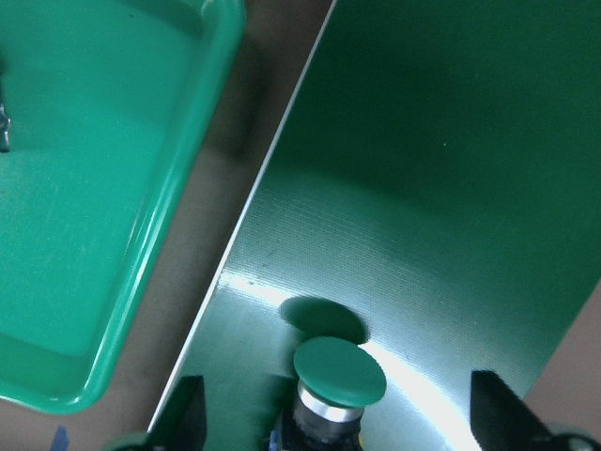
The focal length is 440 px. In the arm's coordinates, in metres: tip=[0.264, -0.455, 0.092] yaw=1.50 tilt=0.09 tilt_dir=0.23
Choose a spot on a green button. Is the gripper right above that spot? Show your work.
Green button: at (334, 368)
Spot straight below the gripper: (332, 370)
Offset right in the picture ≈ 0.001 m
Offset up in the picture ≈ -0.001 m
Picture right, in the arm's axes = (cos(yaw), sin(yaw)) = (cos(1.50), sin(1.50)) = (0.071, 0.997)
Picture up, in the arm's axes = (-sin(yaw), cos(yaw)) = (-0.997, 0.071)
Move = offset right × picture right + offset up × picture up = 0.001 × (0.071, 0.997) + (-0.001) × (-0.997, 0.071) = (0.001, 0.001) m
Goal = tip + move = (0.264, -0.455) + (0.001, 0.001) = (0.265, -0.454) m
Distance to move = √(0.001² + 0.001²) = 0.001 m
Lined up (within 0.02 m)? 0.001 < 0.02, so yes
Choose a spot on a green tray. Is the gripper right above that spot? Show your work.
Green tray: at (114, 82)
Spot straight below the gripper: (332, 370)
Offset right in the picture ≈ -0.103 m
Offset up in the picture ≈ 0.118 m
Picture right, in the arm's axes = (cos(yaw), sin(yaw)) = (cos(1.50), sin(1.50)) = (0.071, 0.997)
Picture up, in the arm's axes = (-sin(yaw), cos(yaw)) = (-0.997, 0.071)
Move = offset right × picture right + offset up × picture up = -0.103 × (0.071, 0.997) + 0.118 × (-0.997, 0.071) = (-0.125, -0.094) m
Goal = tip + move = (0.264, -0.455) + (-0.125, -0.094) = (0.139, -0.549) m
Distance to move = √((-0.125)² + (-0.094)²) = 0.156 m
Lined up (within 0.02 m)? 0.156 ≥ 0.02, so no
